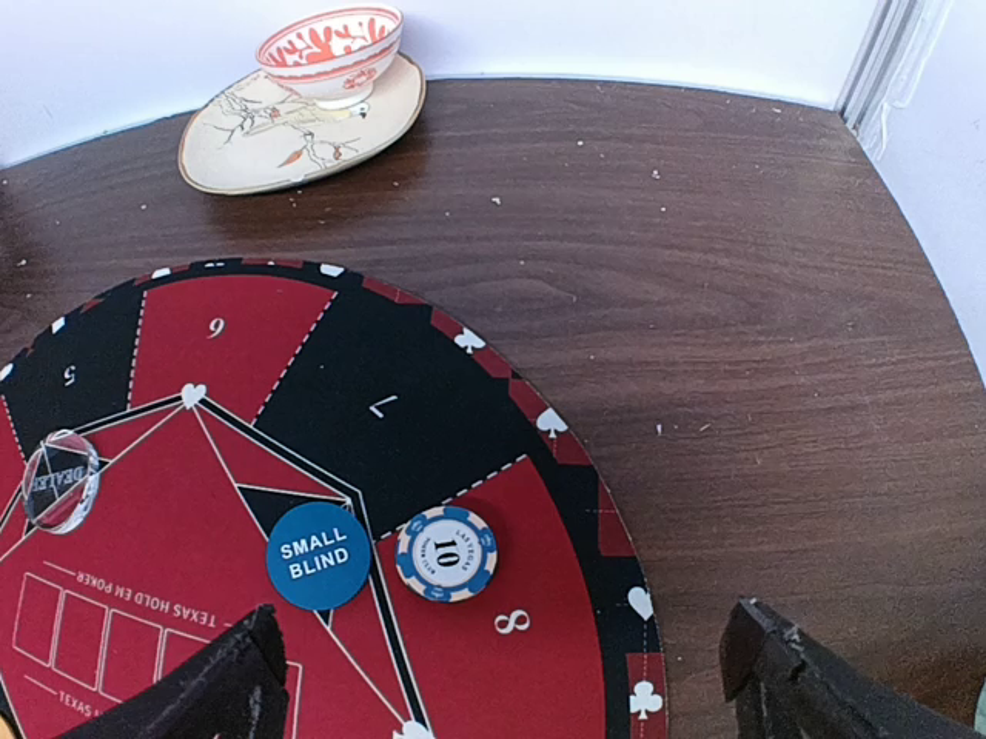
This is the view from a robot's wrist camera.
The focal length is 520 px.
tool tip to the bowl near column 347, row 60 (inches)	14
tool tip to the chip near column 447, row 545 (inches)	4
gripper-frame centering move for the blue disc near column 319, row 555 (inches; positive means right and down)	-3, 3
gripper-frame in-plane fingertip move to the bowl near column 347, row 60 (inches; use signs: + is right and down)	-4, -6
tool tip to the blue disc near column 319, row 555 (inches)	6
